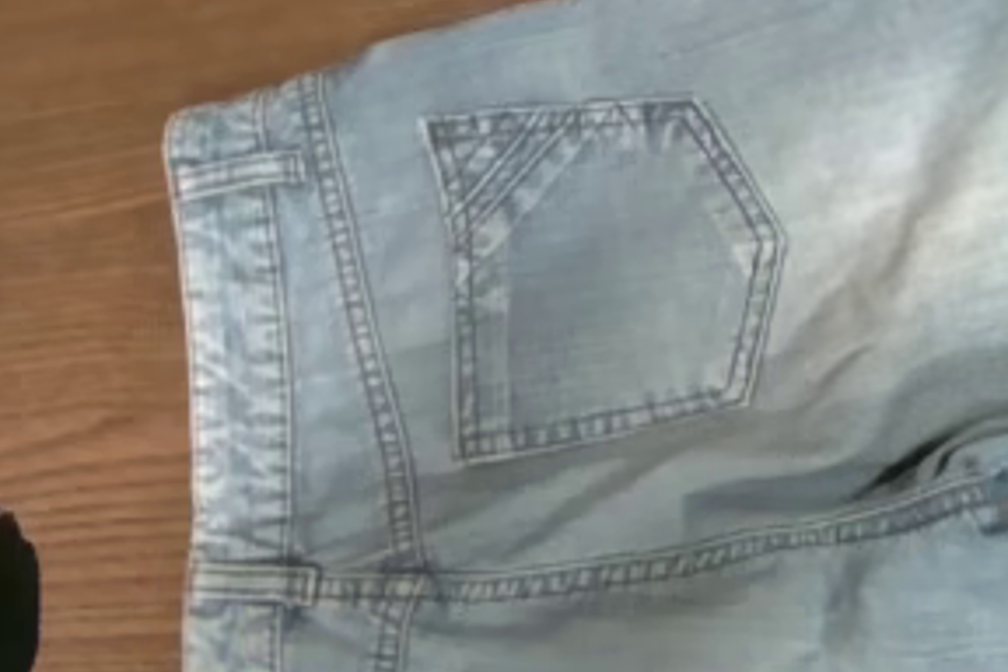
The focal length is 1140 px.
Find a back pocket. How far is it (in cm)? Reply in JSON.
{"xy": [617, 236], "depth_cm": 43.8}
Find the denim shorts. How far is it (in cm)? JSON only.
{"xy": [855, 229], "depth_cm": 42.9}
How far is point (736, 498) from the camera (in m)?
0.413
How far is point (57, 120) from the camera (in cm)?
47.3
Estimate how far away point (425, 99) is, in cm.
45.8
